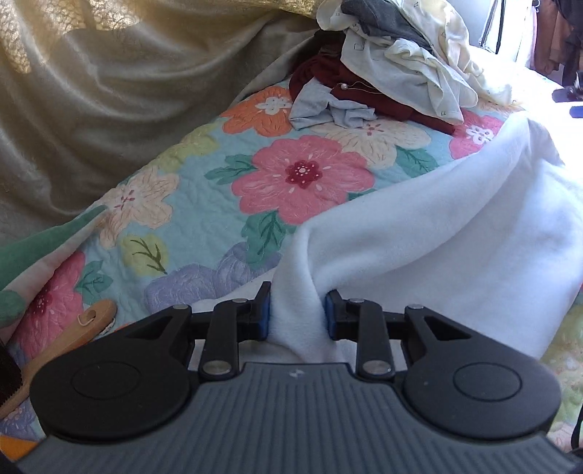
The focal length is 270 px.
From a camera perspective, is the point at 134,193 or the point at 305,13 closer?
the point at 134,193

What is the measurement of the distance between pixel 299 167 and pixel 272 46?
15.12 inches

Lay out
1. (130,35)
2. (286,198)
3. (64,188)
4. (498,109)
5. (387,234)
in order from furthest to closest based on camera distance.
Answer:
1. (64,188)
2. (498,109)
3. (130,35)
4. (286,198)
5. (387,234)

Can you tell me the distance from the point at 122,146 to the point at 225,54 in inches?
11.78

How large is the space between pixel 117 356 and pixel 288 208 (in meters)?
0.238

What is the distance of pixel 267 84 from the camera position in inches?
19.29

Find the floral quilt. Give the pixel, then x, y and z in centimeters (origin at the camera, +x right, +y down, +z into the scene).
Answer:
(204, 226), at (-9.5, 0.1, 27.6)

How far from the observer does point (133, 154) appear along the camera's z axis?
51.5 centimetres

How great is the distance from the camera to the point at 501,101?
38.6 centimetres

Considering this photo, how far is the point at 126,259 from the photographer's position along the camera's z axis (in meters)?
0.239

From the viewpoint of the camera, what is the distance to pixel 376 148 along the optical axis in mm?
333

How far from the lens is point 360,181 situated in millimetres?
299

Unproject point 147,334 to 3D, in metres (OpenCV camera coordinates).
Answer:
(-0.048, 0.035, 0.075)

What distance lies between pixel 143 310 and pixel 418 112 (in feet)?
1.456

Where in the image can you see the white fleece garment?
[456,237]

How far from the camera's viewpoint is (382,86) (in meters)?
0.357

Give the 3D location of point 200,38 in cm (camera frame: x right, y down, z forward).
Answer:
(-21.0, -41.5, 47.3)

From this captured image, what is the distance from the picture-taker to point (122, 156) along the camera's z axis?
0.500 metres
